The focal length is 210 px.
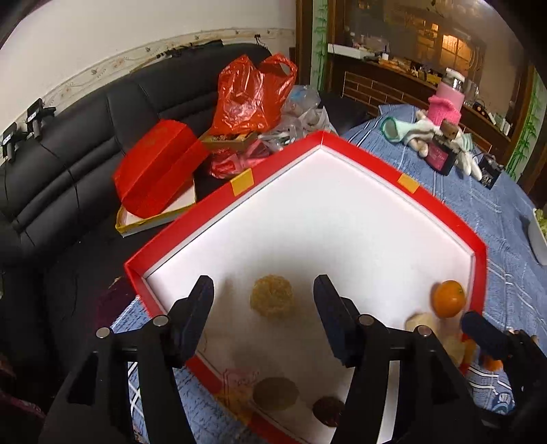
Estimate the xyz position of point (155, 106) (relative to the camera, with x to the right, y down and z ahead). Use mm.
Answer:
(-455, -495, 698)

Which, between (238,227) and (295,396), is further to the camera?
(238,227)

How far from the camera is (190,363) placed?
96 mm

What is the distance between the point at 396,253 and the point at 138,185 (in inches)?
24.69

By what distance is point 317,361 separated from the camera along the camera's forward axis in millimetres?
116

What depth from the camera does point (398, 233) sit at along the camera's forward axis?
0.180 metres

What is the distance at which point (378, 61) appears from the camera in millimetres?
781

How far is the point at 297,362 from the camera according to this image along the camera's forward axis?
0.116 meters

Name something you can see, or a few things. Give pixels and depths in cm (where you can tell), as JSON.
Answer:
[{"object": "crumpled red plastic bag", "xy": [250, 99], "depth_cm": 64.2}, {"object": "white floor", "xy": [359, 219], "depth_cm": 19.0}, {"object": "black leather sofa", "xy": [68, 143]}, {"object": "red gift box", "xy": [157, 167], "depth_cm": 54.8}]

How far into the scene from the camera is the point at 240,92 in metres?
0.633

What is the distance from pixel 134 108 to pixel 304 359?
36.86 inches

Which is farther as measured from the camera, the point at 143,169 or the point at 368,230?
the point at 143,169

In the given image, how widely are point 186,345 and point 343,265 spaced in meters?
0.132

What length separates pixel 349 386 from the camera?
10.2 cm

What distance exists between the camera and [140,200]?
1.844 ft

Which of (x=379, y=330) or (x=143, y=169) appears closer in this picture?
(x=379, y=330)

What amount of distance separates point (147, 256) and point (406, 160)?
1.188 feet

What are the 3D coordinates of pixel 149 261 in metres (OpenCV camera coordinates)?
(-0.090, 0.030, 0.148)
